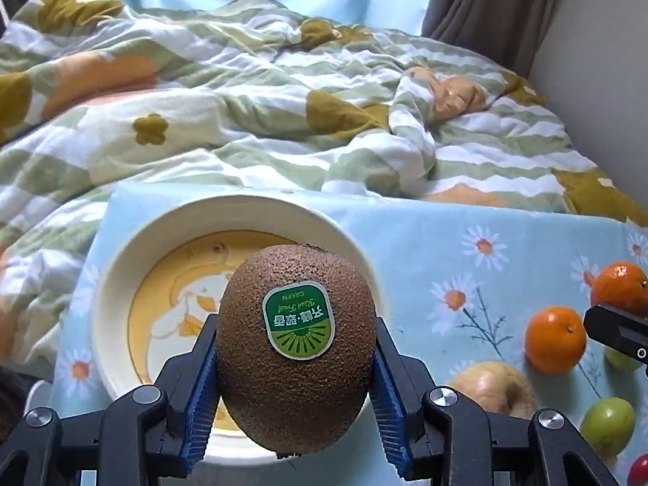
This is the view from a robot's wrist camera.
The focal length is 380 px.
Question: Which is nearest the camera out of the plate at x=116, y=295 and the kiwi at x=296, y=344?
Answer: The kiwi.

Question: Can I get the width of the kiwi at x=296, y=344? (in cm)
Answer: Around 4.4 centimetres.

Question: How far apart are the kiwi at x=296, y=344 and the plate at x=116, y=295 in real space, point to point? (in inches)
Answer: Around 7.6 inches.

